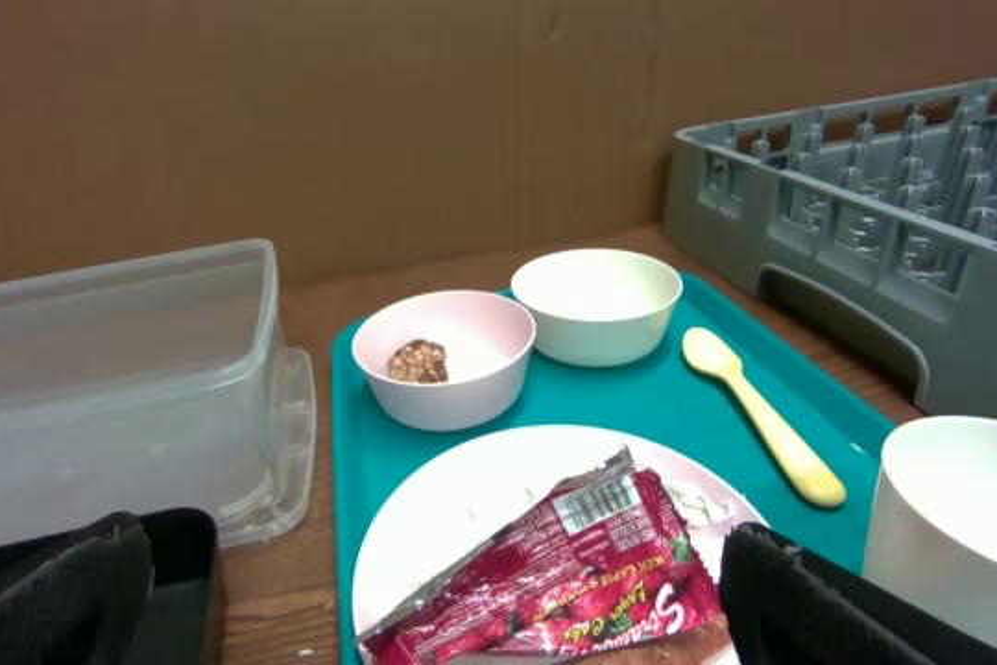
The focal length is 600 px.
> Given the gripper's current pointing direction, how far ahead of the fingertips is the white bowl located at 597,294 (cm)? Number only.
37.0
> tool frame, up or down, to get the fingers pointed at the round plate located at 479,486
down
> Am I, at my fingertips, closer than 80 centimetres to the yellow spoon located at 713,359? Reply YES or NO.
YES.
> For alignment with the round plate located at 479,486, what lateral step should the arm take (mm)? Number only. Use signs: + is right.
22
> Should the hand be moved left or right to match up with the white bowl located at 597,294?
right
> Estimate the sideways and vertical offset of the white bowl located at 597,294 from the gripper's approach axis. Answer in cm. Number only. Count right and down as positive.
[12.6, 10.9]
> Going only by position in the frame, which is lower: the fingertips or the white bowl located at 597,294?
The fingertips.
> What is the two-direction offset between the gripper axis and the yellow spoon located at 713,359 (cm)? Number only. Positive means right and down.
[17.9, 11.4]
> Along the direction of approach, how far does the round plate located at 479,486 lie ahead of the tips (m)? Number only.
0.171
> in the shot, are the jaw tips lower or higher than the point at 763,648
Higher.
